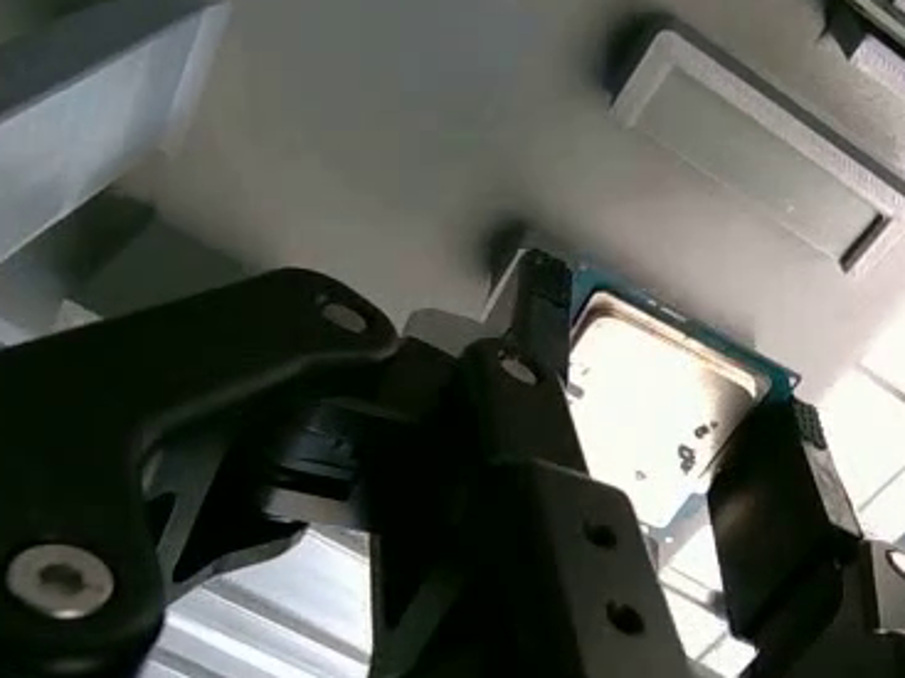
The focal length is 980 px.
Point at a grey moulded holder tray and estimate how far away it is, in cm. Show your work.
Pixel: (736, 129)
Edge pixels: (635, 64), (896, 238)
Apparent size = sqrt((896 - 635)^2 + (238 - 64)^2) = 314 px
Real size ≈ 5.7 cm
Depth = focal length * real size / apparent size = 980 * 5.7 / 314 = 17.8 cm
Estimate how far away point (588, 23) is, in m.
0.173
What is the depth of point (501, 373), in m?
0.112
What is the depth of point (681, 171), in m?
0.186
